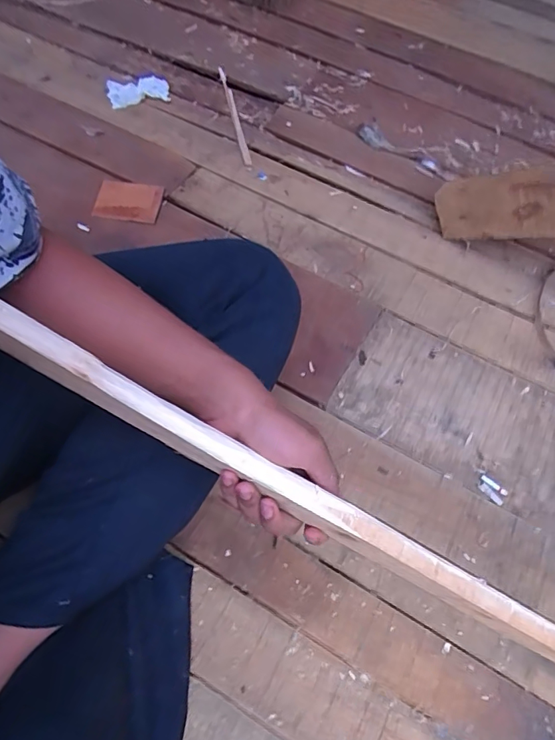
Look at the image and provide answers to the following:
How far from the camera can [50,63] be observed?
1.007 metres

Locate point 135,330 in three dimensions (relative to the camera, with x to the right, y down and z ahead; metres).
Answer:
(-0.116, -0.032, 0.388)

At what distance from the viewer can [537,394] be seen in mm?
677

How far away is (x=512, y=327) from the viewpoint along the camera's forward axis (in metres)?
0.731

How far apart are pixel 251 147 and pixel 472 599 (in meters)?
0.832

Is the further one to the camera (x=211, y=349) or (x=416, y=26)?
(x=416, y=26)

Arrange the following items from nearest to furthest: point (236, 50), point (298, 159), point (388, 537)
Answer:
1. point (388, 537)
2. point (298, 159)
3. point (236, 50)

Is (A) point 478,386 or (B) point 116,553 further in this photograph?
(A) point 478,386

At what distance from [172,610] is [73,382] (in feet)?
0.893

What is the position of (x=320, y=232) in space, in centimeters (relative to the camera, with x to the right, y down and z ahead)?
(7.4, -23.4, 81.4)

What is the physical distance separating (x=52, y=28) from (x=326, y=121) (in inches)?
27.31

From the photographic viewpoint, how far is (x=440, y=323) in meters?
0.719

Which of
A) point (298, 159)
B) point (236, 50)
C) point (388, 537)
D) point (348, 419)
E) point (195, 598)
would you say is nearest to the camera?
point (388, 537)

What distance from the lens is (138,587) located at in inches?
18.00

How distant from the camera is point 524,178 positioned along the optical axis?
2.263 ft

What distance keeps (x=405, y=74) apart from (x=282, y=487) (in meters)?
1.082

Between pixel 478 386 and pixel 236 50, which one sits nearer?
pixel 478 386

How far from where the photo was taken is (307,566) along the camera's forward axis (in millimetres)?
530

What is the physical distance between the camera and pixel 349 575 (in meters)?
0.530

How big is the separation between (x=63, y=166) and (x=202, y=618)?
767 mm

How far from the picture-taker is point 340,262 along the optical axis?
2.546 feet

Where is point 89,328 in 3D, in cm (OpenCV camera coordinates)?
(-15.3, -3.4, 38.8)

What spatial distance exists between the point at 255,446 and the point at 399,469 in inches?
12.19
